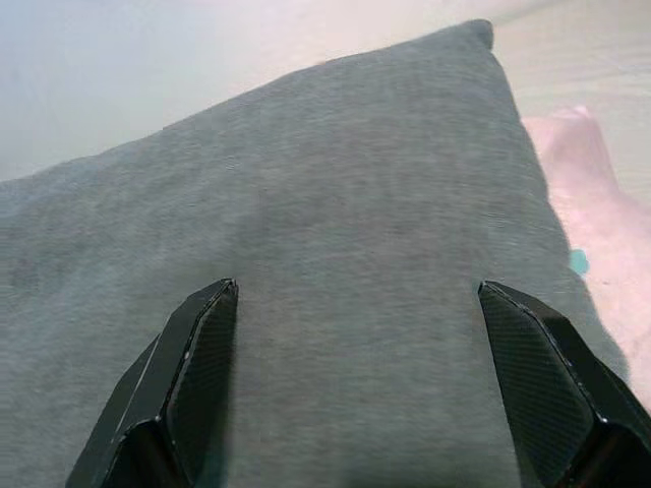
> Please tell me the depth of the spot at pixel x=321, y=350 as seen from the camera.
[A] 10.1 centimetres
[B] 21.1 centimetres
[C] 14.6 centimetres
[A] 10.1 centimetres
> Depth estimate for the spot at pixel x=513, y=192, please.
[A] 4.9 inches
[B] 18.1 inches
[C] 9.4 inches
[A] 4.9 inches
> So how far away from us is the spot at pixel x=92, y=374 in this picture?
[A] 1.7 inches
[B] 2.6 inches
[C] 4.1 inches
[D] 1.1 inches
[C] 4.1 inches
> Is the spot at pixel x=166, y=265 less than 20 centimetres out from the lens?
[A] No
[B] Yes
[B] Yes
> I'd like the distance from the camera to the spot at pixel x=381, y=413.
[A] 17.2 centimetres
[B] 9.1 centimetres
[B] 9.1 centimetres
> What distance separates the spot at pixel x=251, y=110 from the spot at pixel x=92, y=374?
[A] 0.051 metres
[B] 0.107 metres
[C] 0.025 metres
[B] 0.107 metres
